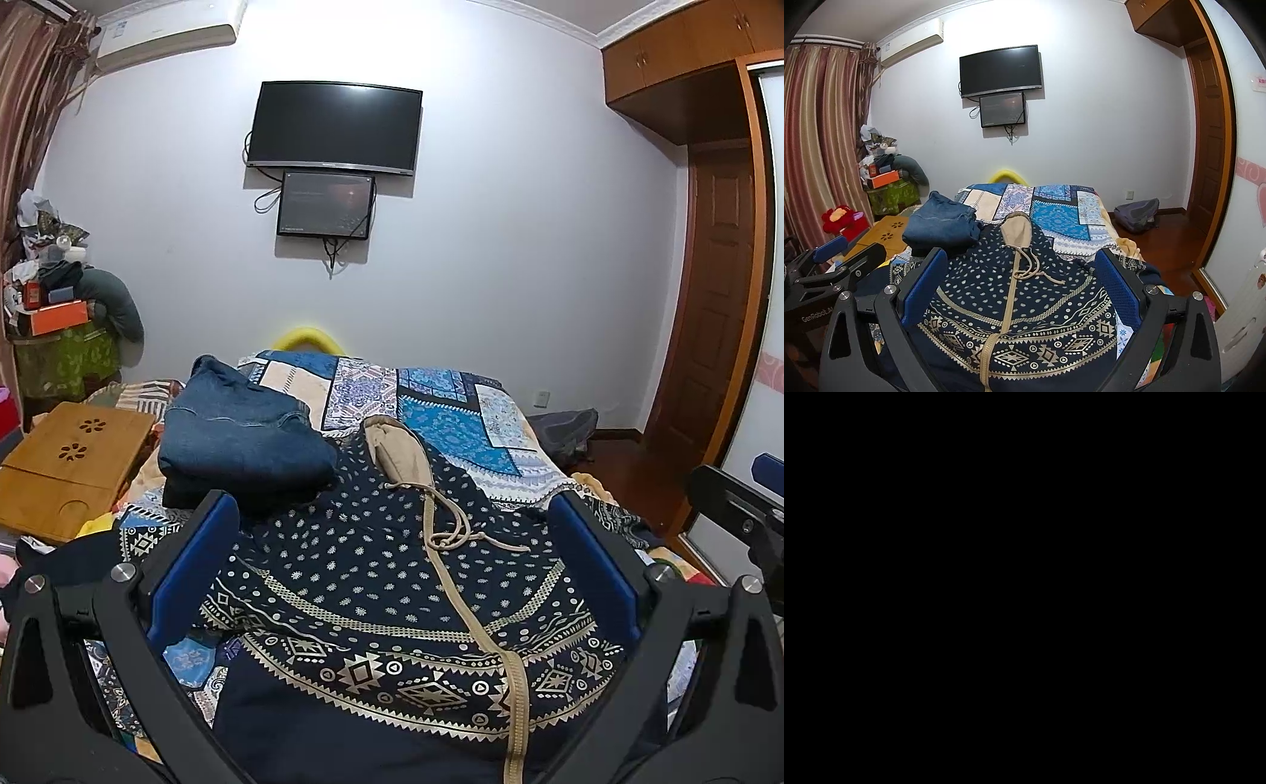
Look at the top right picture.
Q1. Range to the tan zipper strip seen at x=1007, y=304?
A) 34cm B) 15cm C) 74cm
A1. A) 34cm

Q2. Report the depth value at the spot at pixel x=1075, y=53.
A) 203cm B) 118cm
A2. B) 118cm

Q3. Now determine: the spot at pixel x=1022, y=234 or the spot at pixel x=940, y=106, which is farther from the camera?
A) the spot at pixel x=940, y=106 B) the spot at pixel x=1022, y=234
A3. A) the spot at pixel x=940, y=106

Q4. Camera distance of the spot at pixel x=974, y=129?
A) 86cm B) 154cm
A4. B) 154cm

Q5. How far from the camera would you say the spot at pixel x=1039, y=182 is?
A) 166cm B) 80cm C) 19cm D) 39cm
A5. A) 166cm

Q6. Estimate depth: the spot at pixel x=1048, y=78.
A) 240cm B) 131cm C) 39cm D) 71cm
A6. B) 131cm

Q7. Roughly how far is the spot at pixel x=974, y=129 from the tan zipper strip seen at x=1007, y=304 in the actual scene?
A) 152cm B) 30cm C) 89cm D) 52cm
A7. A) 152cm

